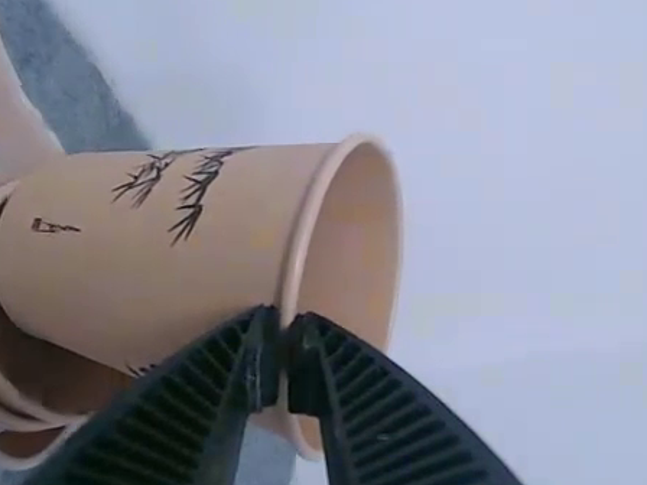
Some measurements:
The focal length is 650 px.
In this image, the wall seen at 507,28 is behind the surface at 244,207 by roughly 28.0 cm.
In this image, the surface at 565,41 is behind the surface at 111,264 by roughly 26.7 cm.
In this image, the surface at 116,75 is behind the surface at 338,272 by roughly 29.5 cm.
